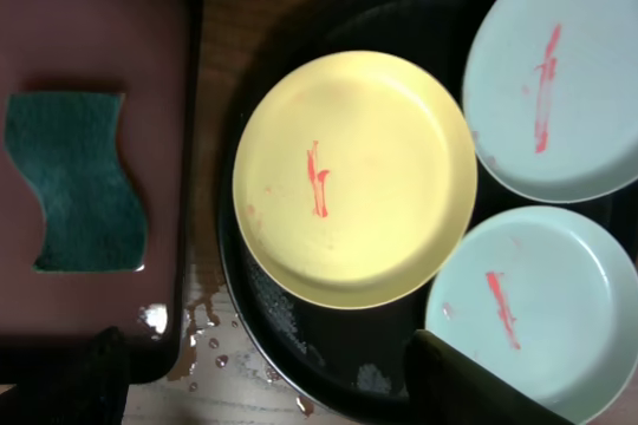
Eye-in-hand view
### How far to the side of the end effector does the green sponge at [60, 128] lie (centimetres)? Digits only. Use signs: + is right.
-12.6

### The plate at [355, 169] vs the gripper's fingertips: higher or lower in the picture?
Higher

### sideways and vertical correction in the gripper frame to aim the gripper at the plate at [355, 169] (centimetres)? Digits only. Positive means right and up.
[6.7, -2.7]

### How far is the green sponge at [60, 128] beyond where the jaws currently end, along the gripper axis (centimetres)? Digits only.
16.1

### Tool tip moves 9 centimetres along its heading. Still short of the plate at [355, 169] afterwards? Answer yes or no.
Yes

